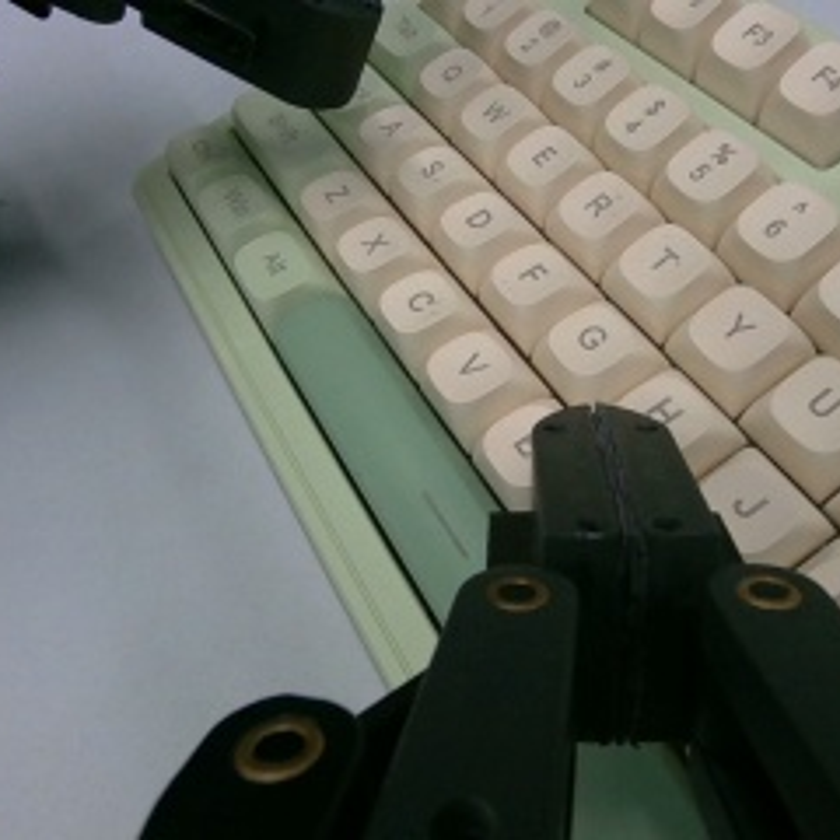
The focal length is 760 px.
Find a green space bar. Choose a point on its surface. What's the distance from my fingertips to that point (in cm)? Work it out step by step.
Where the fingertips would meet: at (587, 464), depth: about 11.2 cm
Green space bar: at (407, 463), depth: about 12.6 cm
Ahead = object depth - fingertip depth = 12.6 - 11.2 = 1.4 cm
Right of the fingertips: about -2.9 cm
Down from the fingertips: about 0.1 cm
Straight-line distance = sqrt(ahead^2 + right^2 + down^2) = sqrt(1.4^2 + (-2.9)^2 + 0.1^2) = 3.2 cm
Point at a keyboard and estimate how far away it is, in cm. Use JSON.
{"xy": [635, 201], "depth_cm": 14.1}
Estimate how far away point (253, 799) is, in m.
0.05
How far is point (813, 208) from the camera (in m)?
0.13
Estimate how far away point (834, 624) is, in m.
0.06
